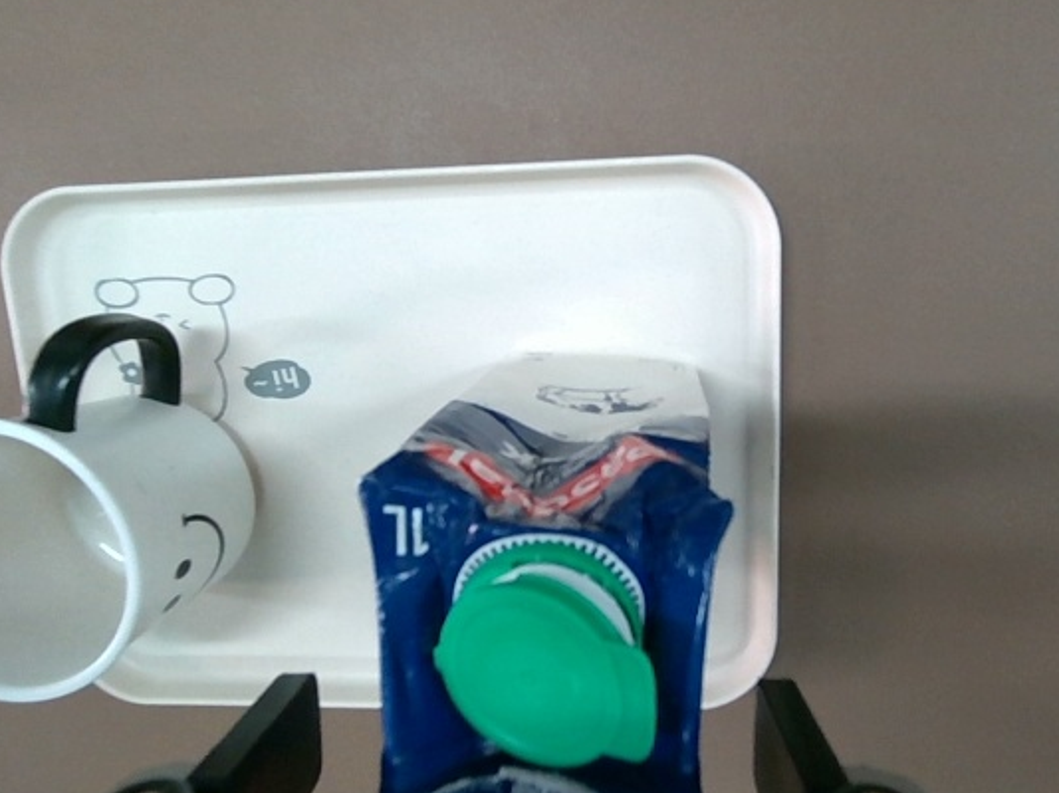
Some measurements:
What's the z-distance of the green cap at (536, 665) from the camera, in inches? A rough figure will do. 4 in
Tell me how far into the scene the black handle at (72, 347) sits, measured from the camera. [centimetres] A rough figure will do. 25 cm
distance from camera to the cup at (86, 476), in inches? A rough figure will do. 9 in
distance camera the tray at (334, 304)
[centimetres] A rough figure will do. 31 cm
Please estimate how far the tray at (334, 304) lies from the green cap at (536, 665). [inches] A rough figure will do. 9 in
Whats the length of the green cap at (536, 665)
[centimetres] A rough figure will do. 4 cm
